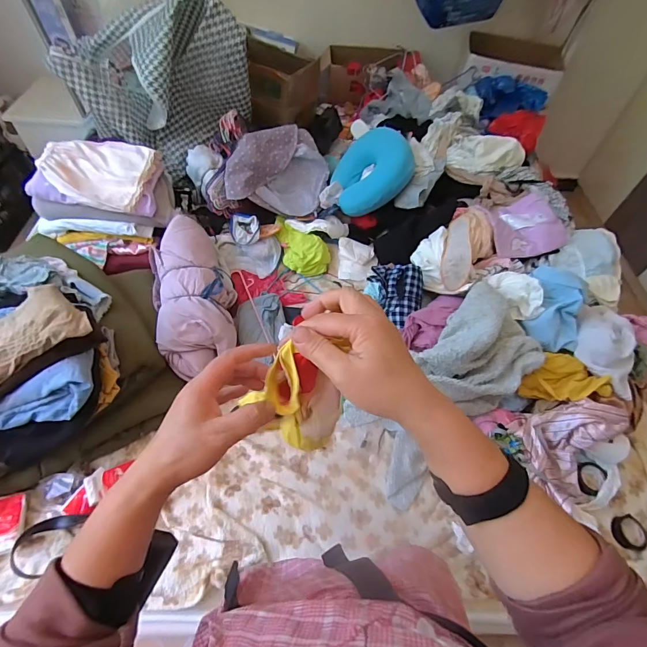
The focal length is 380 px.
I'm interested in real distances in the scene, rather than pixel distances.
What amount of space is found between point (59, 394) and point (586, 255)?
4.314ft

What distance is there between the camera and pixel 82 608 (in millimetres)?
261

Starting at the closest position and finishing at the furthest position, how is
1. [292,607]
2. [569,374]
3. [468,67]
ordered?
[292,607] < [569,374] < [468,67]

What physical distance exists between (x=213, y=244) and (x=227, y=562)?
2.651 ft

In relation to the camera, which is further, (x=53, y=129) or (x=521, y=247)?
(x=53, y=129)

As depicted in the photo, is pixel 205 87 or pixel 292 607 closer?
pixel 292 607

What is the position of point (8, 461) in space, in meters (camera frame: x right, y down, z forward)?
(-0.550, 0.240, 0.660)

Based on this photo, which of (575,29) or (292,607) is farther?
(575,29)

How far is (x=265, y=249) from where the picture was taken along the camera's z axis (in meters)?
1.13

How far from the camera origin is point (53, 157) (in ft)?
3.28

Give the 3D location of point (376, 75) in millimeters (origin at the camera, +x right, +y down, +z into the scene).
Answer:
(201, -943, 1437)

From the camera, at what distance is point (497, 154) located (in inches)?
45.43

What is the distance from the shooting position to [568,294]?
89.1 centimetres

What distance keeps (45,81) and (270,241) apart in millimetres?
1316

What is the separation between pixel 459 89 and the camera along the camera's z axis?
54.75 inches

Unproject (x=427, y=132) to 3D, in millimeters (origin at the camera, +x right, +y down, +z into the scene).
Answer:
(336, -620, 1224)

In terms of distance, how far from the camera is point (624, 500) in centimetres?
84.1

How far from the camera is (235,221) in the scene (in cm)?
112.2

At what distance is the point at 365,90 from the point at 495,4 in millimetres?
486

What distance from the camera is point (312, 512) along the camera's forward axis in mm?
794

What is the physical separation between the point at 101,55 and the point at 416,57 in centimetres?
110.2

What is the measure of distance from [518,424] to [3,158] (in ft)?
7.34

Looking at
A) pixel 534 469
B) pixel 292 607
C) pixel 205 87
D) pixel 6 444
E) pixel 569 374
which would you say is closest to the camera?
pixel 292 607
